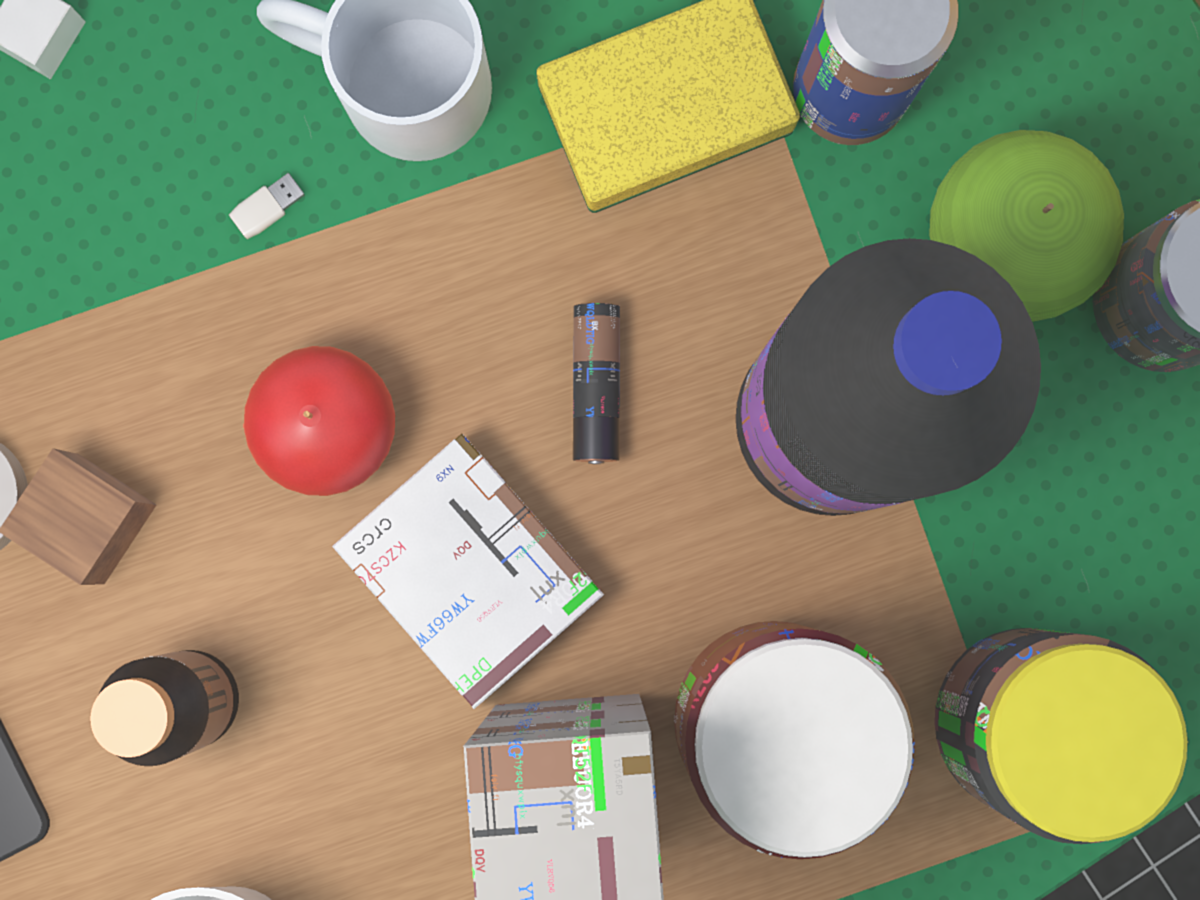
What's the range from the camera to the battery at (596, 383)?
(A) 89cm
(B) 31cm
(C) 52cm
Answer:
A
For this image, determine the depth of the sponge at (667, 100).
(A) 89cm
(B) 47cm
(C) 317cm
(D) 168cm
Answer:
A
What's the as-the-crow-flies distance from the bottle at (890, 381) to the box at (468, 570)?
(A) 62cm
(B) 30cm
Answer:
B
